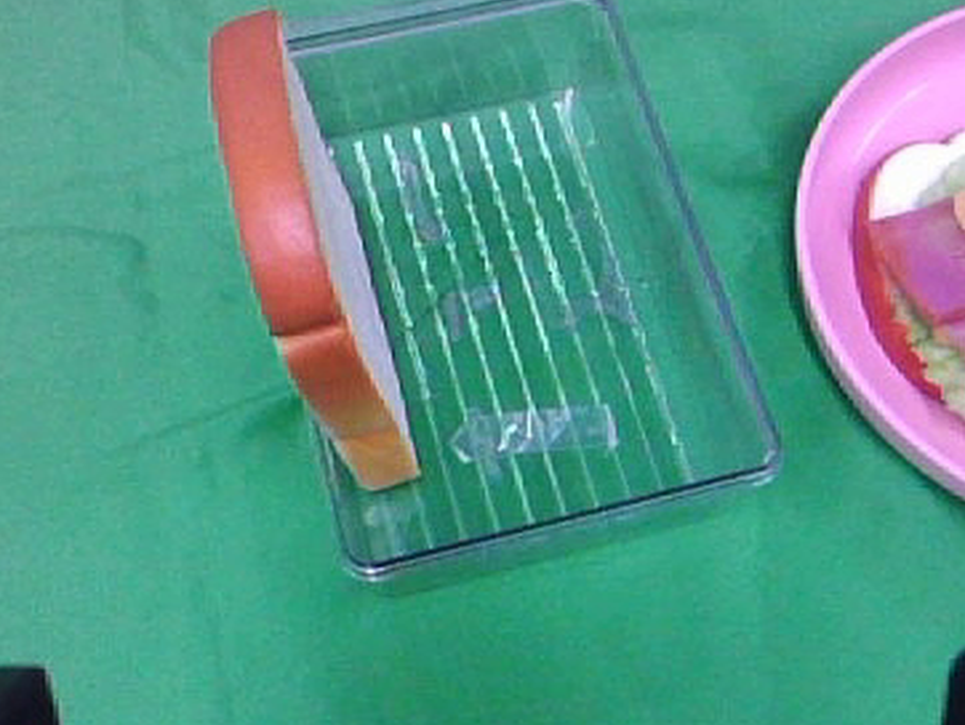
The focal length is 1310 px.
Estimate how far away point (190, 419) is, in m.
0.438
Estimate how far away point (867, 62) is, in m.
0.464
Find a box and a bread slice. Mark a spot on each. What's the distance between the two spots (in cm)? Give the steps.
Box: pixel (582, 390), depth ≈ 44.5 cm
Bread slice: pixel (297, 222), depth ≈ 31.4 cm
Gap in the image plane ≈ 8.6 cm
Depth gap = 44.5 - 31.4 = 13.1 cm
Total distance = √(gap in the image plane² + depth gap²) = √(8.6² + 13.1²) = 15.7 cm
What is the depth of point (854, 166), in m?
0.470
